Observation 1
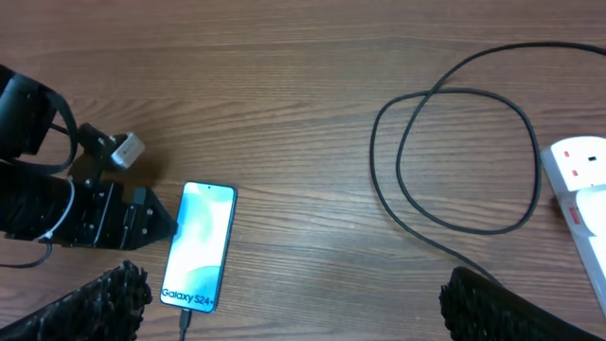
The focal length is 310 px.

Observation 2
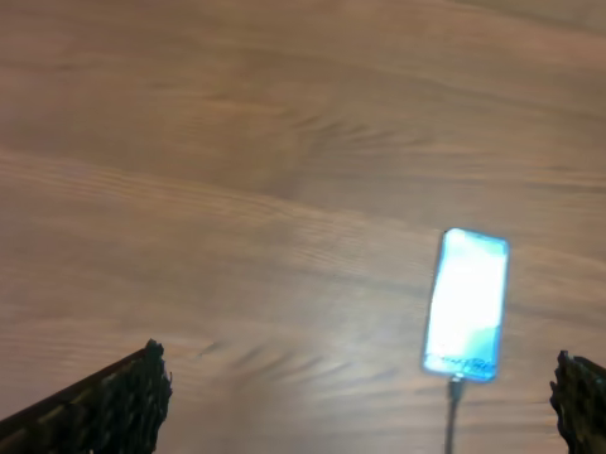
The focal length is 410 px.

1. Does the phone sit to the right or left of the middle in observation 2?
right
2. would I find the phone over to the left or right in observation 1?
left
